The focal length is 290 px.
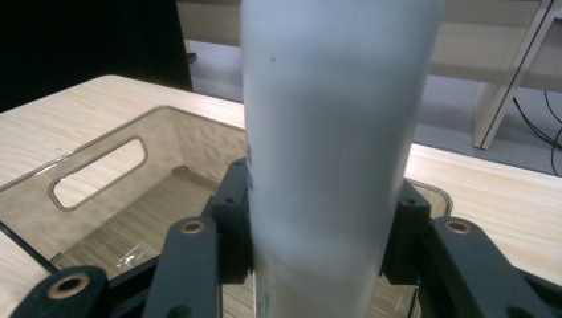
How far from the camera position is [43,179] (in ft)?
0.688

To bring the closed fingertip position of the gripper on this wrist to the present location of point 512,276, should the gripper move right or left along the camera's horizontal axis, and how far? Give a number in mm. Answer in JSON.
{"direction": "right", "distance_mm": 35}

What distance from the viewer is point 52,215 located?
8.76 inches

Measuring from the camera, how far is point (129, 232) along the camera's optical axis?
255mm

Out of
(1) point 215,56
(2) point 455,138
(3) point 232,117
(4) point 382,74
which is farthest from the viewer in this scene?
(1) point 215,56

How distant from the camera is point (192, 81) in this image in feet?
7.022

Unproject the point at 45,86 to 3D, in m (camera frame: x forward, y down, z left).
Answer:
(0.948, -0.239, 0.778)

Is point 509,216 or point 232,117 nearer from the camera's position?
point 509,216

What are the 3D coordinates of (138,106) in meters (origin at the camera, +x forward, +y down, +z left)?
(0.453, -0.082, 0.224)

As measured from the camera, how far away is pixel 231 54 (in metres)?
2.588

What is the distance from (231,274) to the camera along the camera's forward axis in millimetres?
77

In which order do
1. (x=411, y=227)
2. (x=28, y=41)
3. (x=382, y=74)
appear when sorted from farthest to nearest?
(x=28, y=41) → (x=411, y=227) → (x=382, y=74)

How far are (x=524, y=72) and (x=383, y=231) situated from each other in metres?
1.480

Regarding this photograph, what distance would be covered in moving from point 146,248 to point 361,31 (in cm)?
25.4

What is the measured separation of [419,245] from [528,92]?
2.312 meters

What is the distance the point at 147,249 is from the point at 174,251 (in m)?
0.210

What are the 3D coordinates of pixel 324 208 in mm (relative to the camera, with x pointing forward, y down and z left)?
(60, 10, -9)

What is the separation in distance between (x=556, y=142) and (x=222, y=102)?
1.704m

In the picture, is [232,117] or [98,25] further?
[98,25]

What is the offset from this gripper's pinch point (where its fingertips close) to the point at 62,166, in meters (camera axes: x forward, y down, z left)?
(0.106, -0.001, 0.175)

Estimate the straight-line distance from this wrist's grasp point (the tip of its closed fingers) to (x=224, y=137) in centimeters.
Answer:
16.6

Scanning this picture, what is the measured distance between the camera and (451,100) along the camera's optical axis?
5.908 feet

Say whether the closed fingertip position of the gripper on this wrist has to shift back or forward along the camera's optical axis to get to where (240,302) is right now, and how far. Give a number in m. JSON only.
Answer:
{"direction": "forward", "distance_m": 0.092}

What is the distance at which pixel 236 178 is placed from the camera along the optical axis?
0.290 ft

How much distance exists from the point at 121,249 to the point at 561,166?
5.693 feet

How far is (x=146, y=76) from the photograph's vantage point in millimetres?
1347

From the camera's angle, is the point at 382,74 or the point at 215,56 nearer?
the point at 382,74
